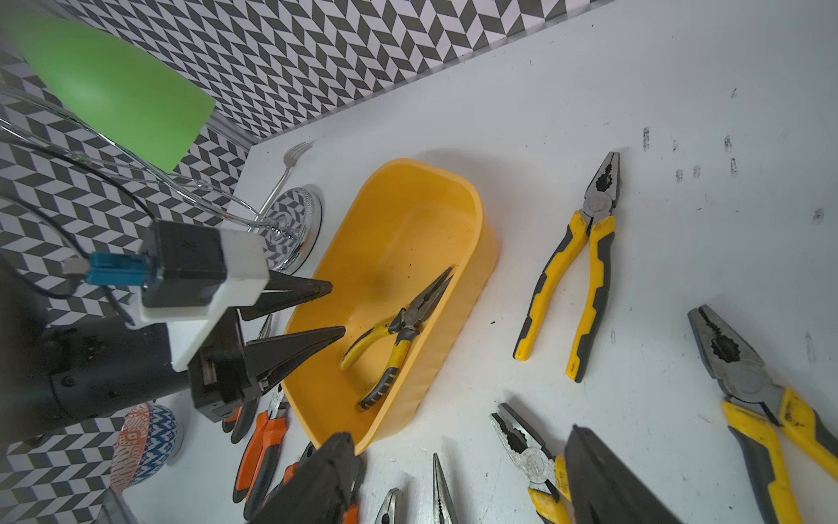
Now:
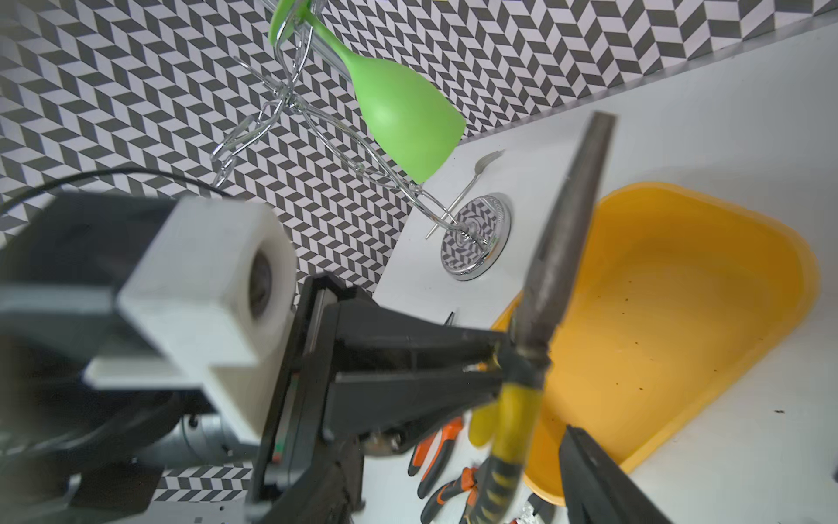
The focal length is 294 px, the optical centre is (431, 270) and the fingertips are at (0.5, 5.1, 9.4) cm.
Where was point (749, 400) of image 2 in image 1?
[480, 320]
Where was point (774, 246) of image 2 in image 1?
[470, 199]
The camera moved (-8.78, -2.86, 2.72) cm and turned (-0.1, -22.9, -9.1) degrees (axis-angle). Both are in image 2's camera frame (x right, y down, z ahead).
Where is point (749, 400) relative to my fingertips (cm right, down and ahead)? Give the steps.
In image 1: (480, 320)
Lens distortion: small
Without the rotation = (480, 320) rotated by (0.1, 22.9, 9.1) degrees = (606, 346)
Parallax in x = 606 − 749 = -143 px
Pixels from centre = 606 − 431 = 175 px
Depth = (focal length × move right − pixels from centre × move ahead) / parallax = (294 × (-8.78) − 175 × 2.72) / (-143) = (-2581.32 − 476) / (-143) = -3057.32 / (-143) = 21.4 cm
Right of the camera ≈ 23.2 cm
Down from the camera ≈ 8.9 cm
From the fingertips = (right, down, depth) − fingertips = (23.2, 8.9, 21.4) − (0.5, 5.1, 9.4) = (22.7, 3.8, 12.0) cm
Between the fingers? no
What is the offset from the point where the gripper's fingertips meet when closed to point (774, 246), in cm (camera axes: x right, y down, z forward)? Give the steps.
In image 1: (470, 199)
Lens distortion: small
Without the rotation = (470, 199) rotated by (0.1, 22.9, 9.1) degrees = (617, 206)
Parallax in x = 617 − 774 = -157 px
Pixels from centre = 617 − 431 = 186 px
Depth = (focal length × move right − pixels from centre × move ahead) / parallax = (294 × (-8.78) − 186 × 2.72) / (-157) = (-2581.32 − 505.92) / (-157) = -3087.24 / (-157) = 19.7 cm
Right of the camera = (x − centre x) × depth / focal length = (774 − 431) × 19.7 / 294 = 23.0 cm
Down from the camera = (y − centre y) × depth / focal length = (246 − 270) × 19.7 / 294 = -1.6 cm
From the fingertips = (right, down, depth) − fingertips = (23.0, -1.6, 19.7) − (0.5, 5.1, 9.4) = (22.5, -6.7, 10.3) cm
Between the fingers? no
